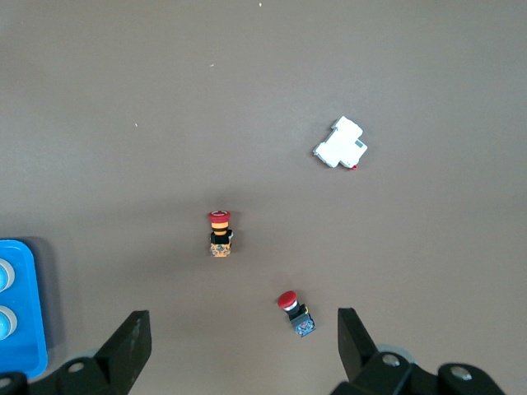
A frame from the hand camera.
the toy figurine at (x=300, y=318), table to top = 3cm
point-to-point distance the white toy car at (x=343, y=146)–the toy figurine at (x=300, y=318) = 31cm
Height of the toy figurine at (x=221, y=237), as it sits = 3cm
